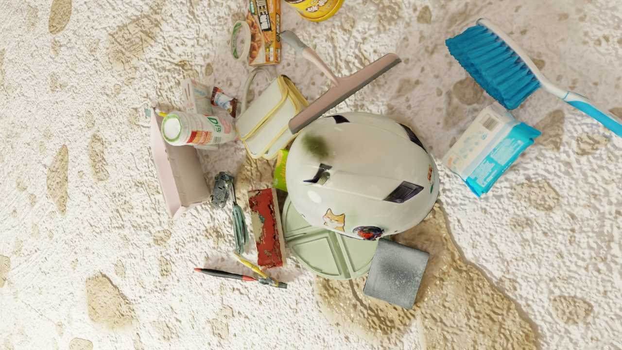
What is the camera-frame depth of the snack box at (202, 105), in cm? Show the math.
Edge pixels: (193, 79), (204, 149)
Actual size across the view ≈ 16.4 cm
Size in pixels = √((204 - 193)² + (149 - 79)²) = 71 px
Focal length ≈ 450 px
Depth = focal length · actual size / size in pixels = 450 · 16.4 / 71 = 103.9 cm
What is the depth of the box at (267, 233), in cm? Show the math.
Edge pixels: (261, 189), (273, 268)
Actual size across the view ≈ 16.8 cm
Size in pixels = √((273 - 261)² + (268 - 189)²) = 80 px
Depth = focal length · actual size / size in pixels = 450 · 16.8 / 80 = 94.5 cm
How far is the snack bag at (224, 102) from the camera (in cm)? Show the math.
Edge pixels: (214, 86), (235, 117)
Actual size across the view ≈ 8.6 cm
Size in pixels = √((235 - 214)² + (117 - 86)²) = 37 px
Depth = focal length · actual size / size in pixels = 450 · 8.6 / 37 = 104.6 cm
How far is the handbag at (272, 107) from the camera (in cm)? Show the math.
Edge pixels: (284, 75), (253, 158)
Actual size across the view ≈ 19.1 cm
Size in pixels = √((284 - 253)² + (158 - 75)²) = 89 px
Depth = focal length · actual size / size in pixels = 450 · 19.1 / 89 = 96.6 cm
